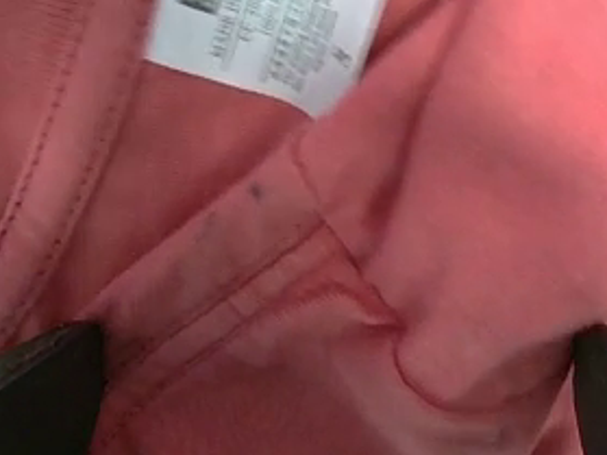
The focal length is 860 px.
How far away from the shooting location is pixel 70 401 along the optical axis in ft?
0.45

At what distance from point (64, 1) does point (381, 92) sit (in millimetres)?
46

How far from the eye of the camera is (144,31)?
0.12 metres

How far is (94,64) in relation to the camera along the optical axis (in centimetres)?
12.2

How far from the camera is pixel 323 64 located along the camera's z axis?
0.414 ft

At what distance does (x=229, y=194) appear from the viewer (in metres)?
0.13

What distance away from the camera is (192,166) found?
0.434 feet

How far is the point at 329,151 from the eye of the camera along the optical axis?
12.9 centimetres

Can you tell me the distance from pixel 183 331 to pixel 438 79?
0.06 m

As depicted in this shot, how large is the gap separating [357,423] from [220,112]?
0.06m

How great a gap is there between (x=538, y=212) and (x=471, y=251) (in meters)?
0.01

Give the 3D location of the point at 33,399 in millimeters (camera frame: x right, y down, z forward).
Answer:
(-38, 25, 124)

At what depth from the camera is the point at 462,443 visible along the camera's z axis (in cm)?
14.0

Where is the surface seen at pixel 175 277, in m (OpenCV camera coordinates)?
(-0.020, 0.008, 0.136)

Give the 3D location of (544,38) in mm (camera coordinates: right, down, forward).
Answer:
(35, -27, 122)

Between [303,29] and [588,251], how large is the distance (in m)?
0.06

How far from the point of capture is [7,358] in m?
0.12

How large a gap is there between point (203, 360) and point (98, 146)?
0.127 ft

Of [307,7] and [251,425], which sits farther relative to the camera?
[251,425]
